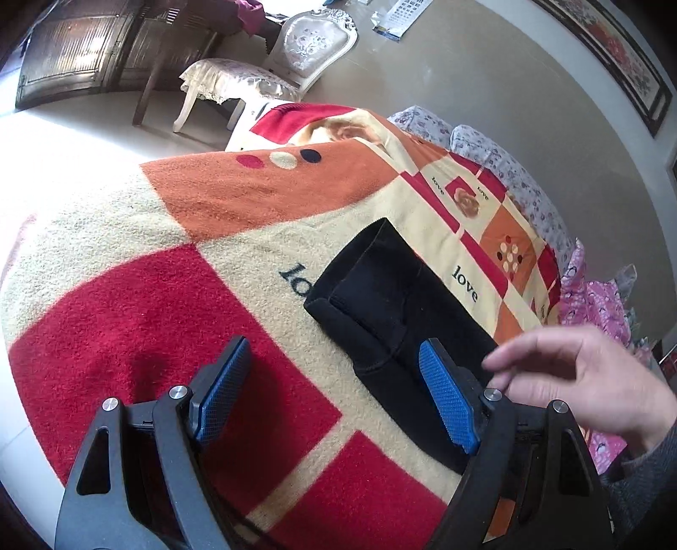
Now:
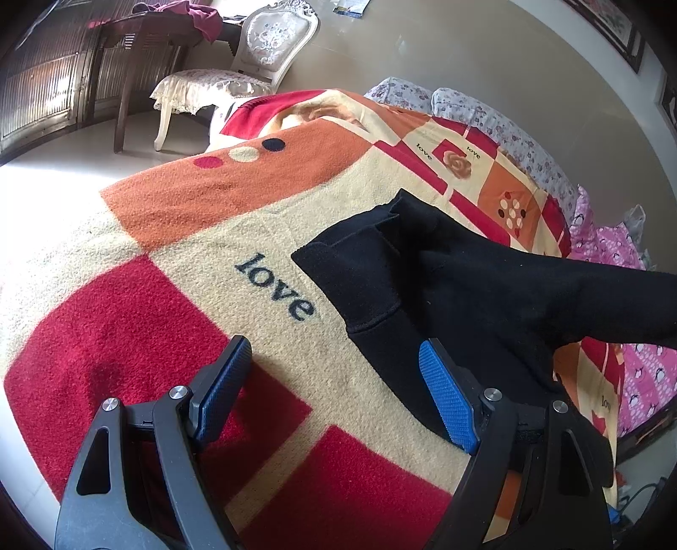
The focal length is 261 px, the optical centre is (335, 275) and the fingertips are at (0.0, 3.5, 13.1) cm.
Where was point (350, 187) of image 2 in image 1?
[375, 212]
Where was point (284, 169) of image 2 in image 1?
[320, 183]
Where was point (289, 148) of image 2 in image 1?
[324, 163]
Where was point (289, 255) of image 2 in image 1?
[324, 270]
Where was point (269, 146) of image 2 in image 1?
[306, 156]
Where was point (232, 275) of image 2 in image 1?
[276, 281]
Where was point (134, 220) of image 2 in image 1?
[180, 205]
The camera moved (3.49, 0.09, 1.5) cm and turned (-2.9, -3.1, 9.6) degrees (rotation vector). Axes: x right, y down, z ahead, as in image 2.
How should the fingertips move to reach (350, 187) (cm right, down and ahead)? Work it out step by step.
Same point in image 1: (375, 212)
Lens distortion: small
Without the rotation = (375, 212) rotated by (2.9, 3.1, -9.6) degrees = (378, 190)
Parallax in x = 378 - 350 = 28 px
Pixels from centre = 378 - 335 = 43 px
Depth = (focal length · move right - pixels from centre · move ahead) / parallax = (261 · 3.49 - 43 · 1.5) / 28 = (910.89 - 64.5) / 28 = 846.39 / 28 = 30.2 cm
Right of the camera ≈ 1.8 cm
Down from the camera ≈ -10.7 cm
Offset = (right, down, depth) - fingertips = (1.8, -10.7, 30.2) - (0.0, 3.5, 13.1) = (1.8, -14.2, 17.1) cm
Would the fingertips close on that exact spot? no
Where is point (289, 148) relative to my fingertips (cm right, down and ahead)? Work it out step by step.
Same point in image 1: (324, 163)
Lens distortion: too large to triangulate
Estimated depth ≈ 29.8 cm
Right of the camera ≈ -5.8 cm
Down from the camera ≈ -16.1 cm
Offset = (right, down, depth) - fingertips = (-5.8, -16.1, 29.8) - (0.0, 3.5, 13.1) = (-5.8, -19.6, 16.7) cm
Would the fingertips close on that exact spot? no
